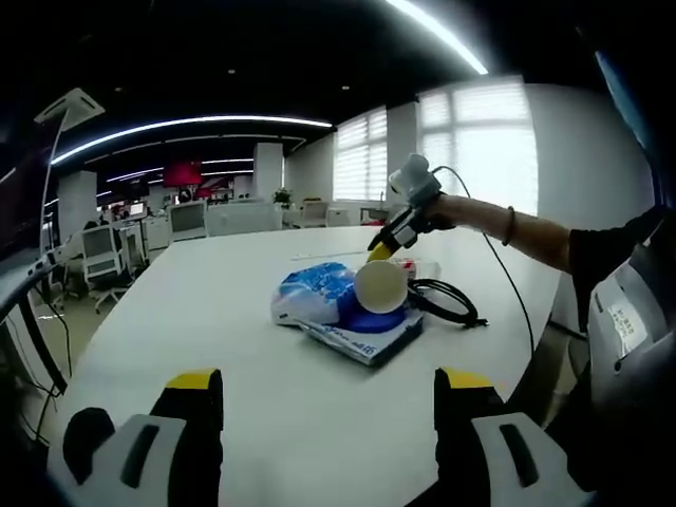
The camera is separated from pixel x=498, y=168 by 68.3 inches.
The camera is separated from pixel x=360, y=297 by 11.9 inches.
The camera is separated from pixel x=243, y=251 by 28.5 inches.
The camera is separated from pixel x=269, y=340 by 10.4 inches.
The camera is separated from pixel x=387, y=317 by 11.5 inches.
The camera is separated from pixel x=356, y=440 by 5.3 inches.
